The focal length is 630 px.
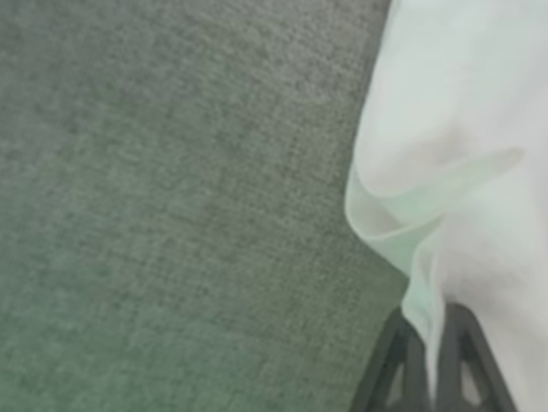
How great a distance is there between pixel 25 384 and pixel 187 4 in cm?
6.4

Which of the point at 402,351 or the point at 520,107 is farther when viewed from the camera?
the point at 520,107

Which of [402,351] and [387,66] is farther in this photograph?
[387,66]

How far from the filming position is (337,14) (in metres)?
0.108

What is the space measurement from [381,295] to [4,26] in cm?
7.1

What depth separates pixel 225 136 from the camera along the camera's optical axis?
10.7 cm

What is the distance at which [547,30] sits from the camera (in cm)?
11.2

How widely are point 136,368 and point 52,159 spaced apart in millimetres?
35

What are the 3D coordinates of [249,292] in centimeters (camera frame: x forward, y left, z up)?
(11.1, 0.4, -1.5)

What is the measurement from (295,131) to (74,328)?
0.046m

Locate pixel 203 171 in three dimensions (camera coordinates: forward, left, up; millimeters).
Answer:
(108, 11, 6)

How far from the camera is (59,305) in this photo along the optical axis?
10.7 cm

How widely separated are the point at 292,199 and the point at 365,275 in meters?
0.019

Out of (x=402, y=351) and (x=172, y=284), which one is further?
(x=172, y=284)

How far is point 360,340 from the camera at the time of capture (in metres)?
0.115

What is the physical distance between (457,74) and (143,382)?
75 mm

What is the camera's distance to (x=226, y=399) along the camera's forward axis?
11.4cm

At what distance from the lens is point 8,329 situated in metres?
0.107

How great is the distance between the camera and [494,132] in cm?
11.1

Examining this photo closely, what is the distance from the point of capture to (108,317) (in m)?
0.109

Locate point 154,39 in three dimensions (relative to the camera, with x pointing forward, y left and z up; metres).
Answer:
(0.104, 0.018, 0.025)
